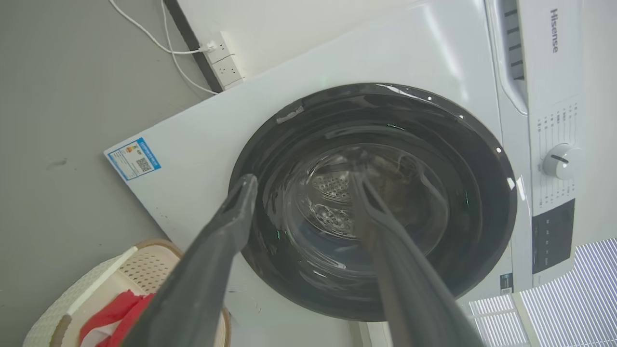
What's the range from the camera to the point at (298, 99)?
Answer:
The range from the camera to the point at (298, 99) is 35.4 centimeters.
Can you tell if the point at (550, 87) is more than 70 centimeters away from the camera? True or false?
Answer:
false
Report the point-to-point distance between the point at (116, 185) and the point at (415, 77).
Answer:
In the real scene, the point at (116, 185) and the point at (415, 77) are separated by 65.0 centimeters, point to point.
